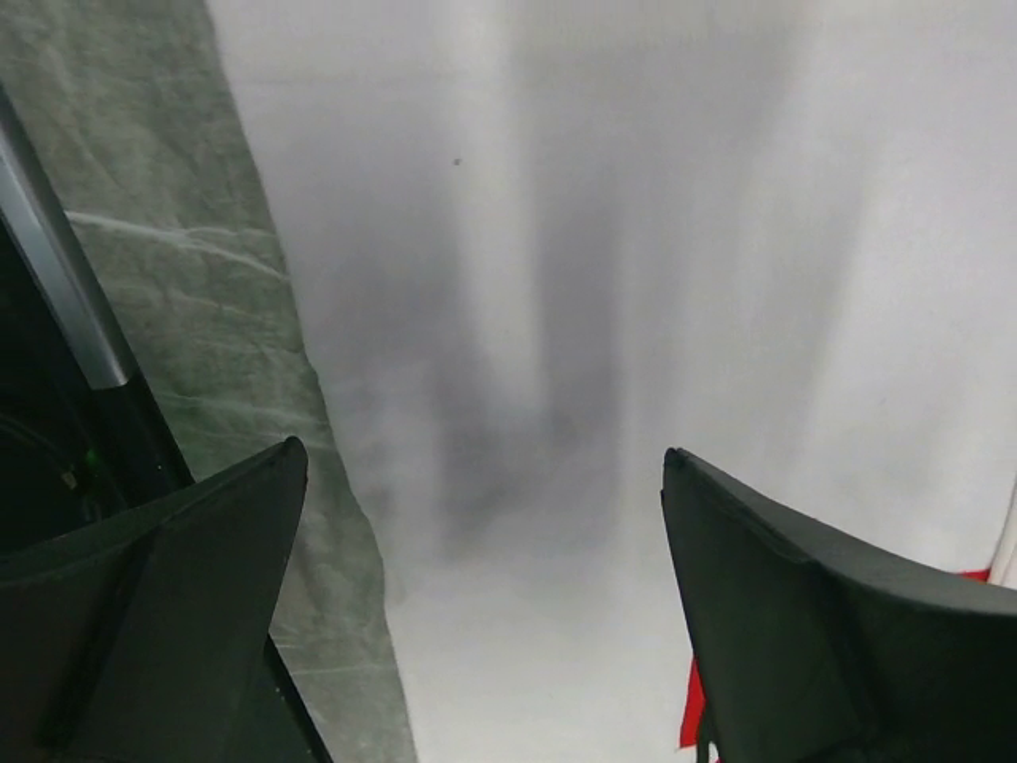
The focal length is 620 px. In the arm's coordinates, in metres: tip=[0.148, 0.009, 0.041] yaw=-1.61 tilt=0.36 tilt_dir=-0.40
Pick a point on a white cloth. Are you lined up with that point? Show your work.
White cloth: pixel (598, 234)
Going straight down, the gripper lands at: (470, 382)
Error right in the image ≈ 0.034 m
Error up in the image ≈ 0.043 m
Image right, in the arm's axes = (cos(yaw), sin(yaw)) = (cos(-1.61), sin(-1.61)) = (-0.039, -0.999)
Image up, in the arm's axes = (-sin(yaw), cos(yaw)) = (0.999, -0.039)
Move = error right × image right + error up × image up = 0.034 × (-0.039, -0.999) + 0.043 × (0.999, -0.039) = (0.042, -0.036) m
Goal = tip + move = (0.148, 0.009) + (0.042, -0.036) = (0.190, -0.027) m
Length of the move = √(0.042² + (-0.036)²) = 0.055 m
Lined up (within 0.02 m)? 0.055 ≥ 0.02, so no
